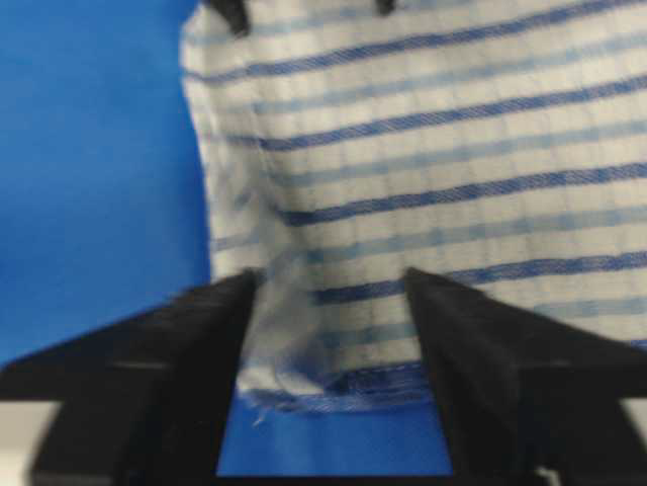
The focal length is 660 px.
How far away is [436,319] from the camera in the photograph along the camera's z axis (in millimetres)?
129

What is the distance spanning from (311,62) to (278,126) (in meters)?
0.026

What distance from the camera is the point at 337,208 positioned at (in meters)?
0.221

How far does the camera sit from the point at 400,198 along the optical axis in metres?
0.218

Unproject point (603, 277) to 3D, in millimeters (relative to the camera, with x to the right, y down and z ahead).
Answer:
(87, 8, 202)

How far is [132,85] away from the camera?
0.811 ft

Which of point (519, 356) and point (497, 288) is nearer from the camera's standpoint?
point (519, 356)

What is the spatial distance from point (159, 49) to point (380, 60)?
3.33 inches

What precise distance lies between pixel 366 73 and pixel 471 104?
0.038 m

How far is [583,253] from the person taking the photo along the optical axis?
0.672 feet

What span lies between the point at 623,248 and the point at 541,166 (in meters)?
0.036

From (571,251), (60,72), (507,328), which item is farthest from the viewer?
(60,72)

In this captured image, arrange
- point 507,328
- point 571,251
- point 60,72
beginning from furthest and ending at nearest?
point 60,72, point 571,251, point 507,328

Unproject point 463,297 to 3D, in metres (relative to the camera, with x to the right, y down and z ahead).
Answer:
(0.027, 0.008, 0.122)

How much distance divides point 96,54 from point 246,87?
0.211ft

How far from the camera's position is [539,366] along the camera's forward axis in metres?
0.086

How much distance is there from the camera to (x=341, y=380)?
0.690 ft

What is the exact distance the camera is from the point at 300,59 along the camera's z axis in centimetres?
23.5

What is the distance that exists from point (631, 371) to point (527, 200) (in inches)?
5.32

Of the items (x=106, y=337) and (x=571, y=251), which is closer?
(x=106, y=337)

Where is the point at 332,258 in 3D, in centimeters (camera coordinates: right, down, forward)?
(0.4, 0.2, 21.9)

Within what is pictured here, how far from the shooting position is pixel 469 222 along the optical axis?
0.213 metres

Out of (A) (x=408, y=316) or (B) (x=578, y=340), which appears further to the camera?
(A) (x=408, y=316)
